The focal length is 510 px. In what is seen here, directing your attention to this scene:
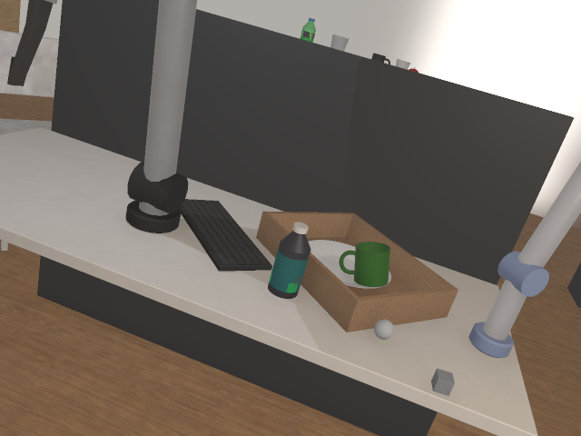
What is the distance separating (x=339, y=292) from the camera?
1030 millimetres

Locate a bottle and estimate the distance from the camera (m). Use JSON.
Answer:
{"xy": [290, 262], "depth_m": 1.039}

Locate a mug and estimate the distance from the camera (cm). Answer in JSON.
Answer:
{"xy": [369, 263], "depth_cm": 115.7}

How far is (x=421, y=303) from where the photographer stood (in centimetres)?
110.2

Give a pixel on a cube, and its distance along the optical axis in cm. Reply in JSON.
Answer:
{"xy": [442, 381], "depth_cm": 89.9}

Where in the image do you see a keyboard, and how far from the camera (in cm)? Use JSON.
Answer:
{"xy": [222, 237], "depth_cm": 122.3}

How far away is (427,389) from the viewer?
910 mm

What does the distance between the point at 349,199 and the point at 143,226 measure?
0.631 meters

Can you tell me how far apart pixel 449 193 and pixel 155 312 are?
1.104 m

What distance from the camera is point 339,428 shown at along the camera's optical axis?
1.741 m

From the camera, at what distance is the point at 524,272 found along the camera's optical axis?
1001mm

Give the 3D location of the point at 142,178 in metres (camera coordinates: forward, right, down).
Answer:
(1.168, -0.337, -0.090)

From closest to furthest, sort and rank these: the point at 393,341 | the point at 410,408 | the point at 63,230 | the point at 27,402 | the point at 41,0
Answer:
the point at 41,0 → the point at 393,341 → the point at 63,230 → the point at 27,402 → the point at 410,408

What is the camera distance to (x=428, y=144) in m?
1.429

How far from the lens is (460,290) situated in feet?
4.390

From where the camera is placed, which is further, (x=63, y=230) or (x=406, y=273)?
(x=406, y=273)

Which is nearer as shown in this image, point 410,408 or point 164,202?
point 164,202

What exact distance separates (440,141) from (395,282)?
427 millimetres

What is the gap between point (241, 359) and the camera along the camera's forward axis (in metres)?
1.816

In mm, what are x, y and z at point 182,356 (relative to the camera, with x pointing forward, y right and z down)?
(1872, -393, 506)

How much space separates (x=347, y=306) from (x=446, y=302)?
27.6 cm
